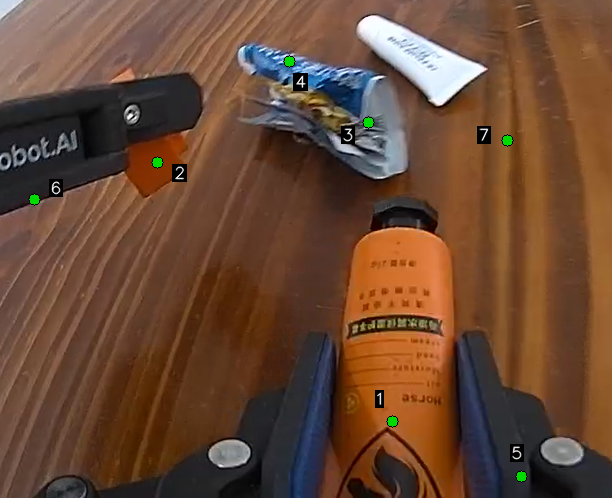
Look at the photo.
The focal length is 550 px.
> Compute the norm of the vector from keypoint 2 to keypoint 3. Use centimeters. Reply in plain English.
Straight line: 8.1 cm.
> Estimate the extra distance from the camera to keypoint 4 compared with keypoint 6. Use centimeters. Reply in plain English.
Looks like 12.8 cm.
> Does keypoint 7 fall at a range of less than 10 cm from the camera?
No.
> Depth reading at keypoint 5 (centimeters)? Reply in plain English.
About 7.4 cm.
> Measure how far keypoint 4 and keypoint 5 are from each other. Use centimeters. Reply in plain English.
It comes to 19.1 cm.
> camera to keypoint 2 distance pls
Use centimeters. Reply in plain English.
Approximately 18.0 cm.
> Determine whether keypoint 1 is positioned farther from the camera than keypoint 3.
No.
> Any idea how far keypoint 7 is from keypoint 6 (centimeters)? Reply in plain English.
The distance is about 18.4 cm.
